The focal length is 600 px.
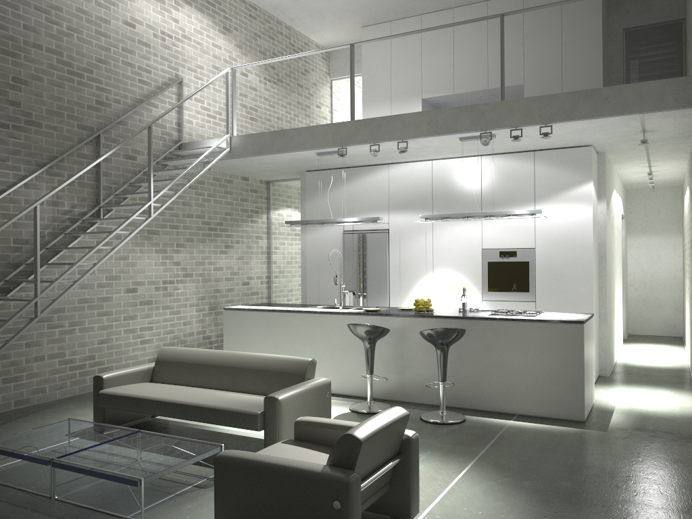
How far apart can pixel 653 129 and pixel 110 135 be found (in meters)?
6.46

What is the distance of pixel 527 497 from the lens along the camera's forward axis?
13.0 ft

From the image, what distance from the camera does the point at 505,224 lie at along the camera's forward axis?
7.97 metres

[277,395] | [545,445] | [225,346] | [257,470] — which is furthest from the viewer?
[225,346]

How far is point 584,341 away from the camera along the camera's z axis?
18.8ft

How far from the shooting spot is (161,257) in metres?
8.35

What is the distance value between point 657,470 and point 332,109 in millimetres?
9811

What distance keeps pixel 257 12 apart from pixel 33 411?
289 inches

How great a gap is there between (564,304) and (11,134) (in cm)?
677

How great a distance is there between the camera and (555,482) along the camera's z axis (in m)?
4.22

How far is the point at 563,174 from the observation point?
7627 millimetres

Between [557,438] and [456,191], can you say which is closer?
[557,438]

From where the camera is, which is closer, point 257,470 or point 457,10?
point 257,470

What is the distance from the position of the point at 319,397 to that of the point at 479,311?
261 cm

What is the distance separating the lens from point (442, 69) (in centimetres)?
1060

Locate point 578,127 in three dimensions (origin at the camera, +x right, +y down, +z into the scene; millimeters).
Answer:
(2522, -1431, 6491)

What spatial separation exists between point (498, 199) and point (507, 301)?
53.8 inches

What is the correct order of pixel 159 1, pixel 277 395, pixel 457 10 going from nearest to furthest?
pixel 277 395 → pixel 159 1 → pixel 457 10

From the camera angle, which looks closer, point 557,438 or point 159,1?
point 557,438

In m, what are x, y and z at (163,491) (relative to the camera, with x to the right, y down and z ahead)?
(-1.26, 1.59, 4.12)

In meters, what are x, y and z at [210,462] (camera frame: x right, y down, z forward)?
(-1.06, 1.59, 4.70)

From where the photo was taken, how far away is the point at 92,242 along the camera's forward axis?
289 inches

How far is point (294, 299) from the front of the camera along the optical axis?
33.8 ft
